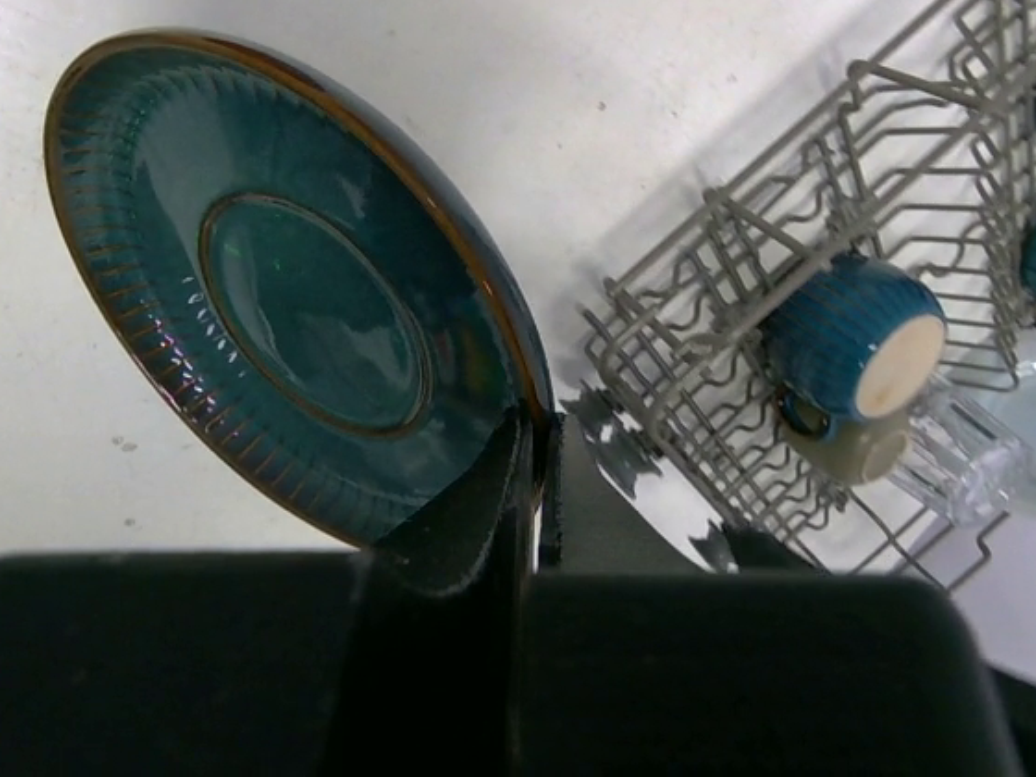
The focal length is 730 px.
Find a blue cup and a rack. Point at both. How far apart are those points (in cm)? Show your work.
Blue cup: at (857, 341), depth ≈ 34.8 cm
Rack: at (918, 167), depth ≈ 36.3 cm
Gap across the image ≈ 9.5 cm
Depth gap = 36.3 - 34.8 = 1.5 cm
Distance = √(gap across the image² + depth gap²) = √(9.5² + 1.5²) = 9.6 cm
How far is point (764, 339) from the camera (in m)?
0.40
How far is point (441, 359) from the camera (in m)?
0.17
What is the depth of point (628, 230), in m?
0.33
